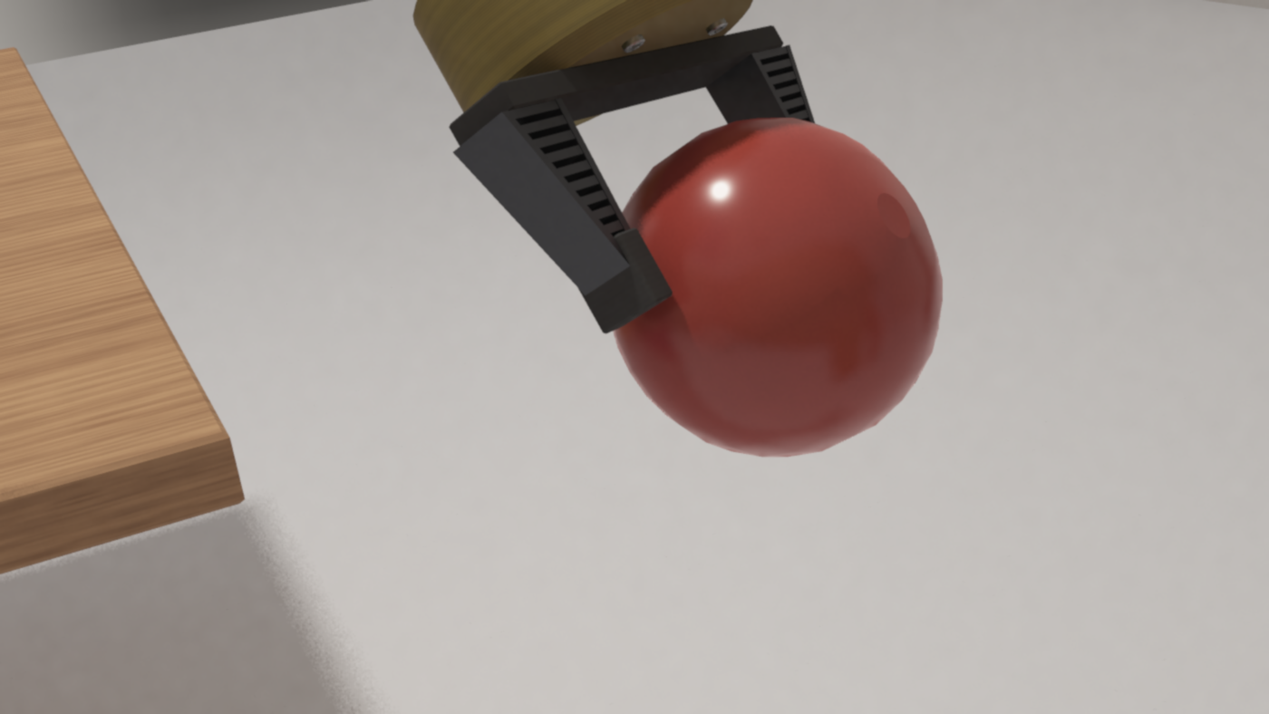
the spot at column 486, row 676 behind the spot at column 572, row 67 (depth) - 44.5 inches
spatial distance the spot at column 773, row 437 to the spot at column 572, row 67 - 3.4 inches
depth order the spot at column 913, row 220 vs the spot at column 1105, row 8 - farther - The spot at column 1105, row 8
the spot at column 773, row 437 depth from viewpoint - 12.8 inches
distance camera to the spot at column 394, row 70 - 164.9 inches
